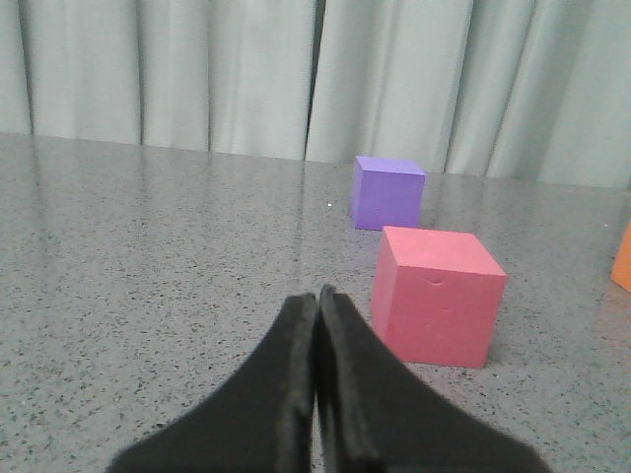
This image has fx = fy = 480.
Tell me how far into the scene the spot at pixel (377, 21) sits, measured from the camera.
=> That's 68.0cm.
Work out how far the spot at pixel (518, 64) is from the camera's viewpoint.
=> 68.1cm, roughly.
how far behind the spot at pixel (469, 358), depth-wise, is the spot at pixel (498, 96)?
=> 41.4cm behind.
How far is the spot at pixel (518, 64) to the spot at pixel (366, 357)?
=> 69.7cm
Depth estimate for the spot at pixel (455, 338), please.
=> 27.2cm or so.
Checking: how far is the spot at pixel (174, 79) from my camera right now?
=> It's roughly 67.2cm from the lens.
